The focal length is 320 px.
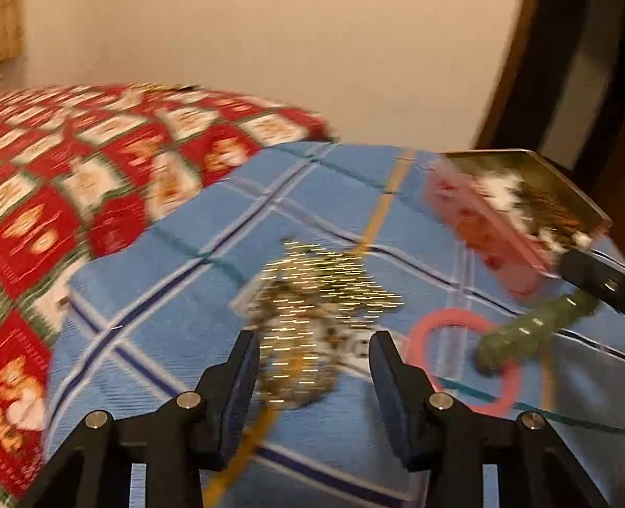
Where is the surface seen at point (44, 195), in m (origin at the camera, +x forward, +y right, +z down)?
(0.206, -0.237, -0.053)

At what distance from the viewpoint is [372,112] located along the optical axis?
47.94 inches

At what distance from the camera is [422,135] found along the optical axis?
1217mm

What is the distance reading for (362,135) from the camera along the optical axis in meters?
1.30

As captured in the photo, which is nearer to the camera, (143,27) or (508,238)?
(508,238)

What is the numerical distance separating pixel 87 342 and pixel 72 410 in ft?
0.11

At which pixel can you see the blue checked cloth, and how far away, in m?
[184,367], 0.128 m

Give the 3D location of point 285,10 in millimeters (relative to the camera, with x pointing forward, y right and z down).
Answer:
(1012, -109, -982)

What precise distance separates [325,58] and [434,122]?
1.694 feet

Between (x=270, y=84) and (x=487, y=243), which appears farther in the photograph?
(x=270, y=84)

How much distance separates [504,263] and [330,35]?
1.21m

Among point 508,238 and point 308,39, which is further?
point 308,39

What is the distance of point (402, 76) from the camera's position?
108.2cm

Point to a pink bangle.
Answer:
(424, 341)

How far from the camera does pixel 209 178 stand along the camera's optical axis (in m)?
0.28

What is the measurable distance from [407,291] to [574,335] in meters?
0.15

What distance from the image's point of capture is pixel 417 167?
31.7cm

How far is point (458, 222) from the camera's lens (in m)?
0.25

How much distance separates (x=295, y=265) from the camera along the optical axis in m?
0.19
